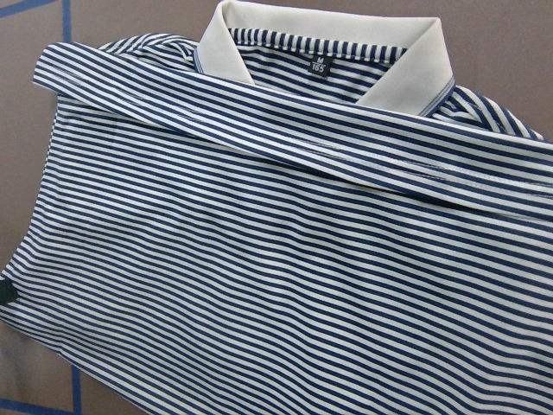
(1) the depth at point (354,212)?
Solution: about 10.6 inches
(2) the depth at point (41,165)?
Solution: about 15.0 inches
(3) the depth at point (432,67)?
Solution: about 10.1 inches
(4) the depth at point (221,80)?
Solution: about 11.9 inches
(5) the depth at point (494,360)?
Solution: about 9.8 inches
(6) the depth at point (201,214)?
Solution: about 12.2 inches
